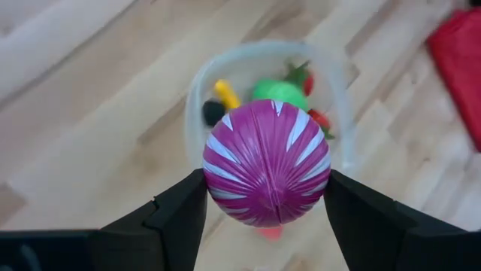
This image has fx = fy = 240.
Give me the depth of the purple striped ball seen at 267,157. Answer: Approx. 9.5 centimeters.
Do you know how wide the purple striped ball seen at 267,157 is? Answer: Approx. 5.3 centimeters.
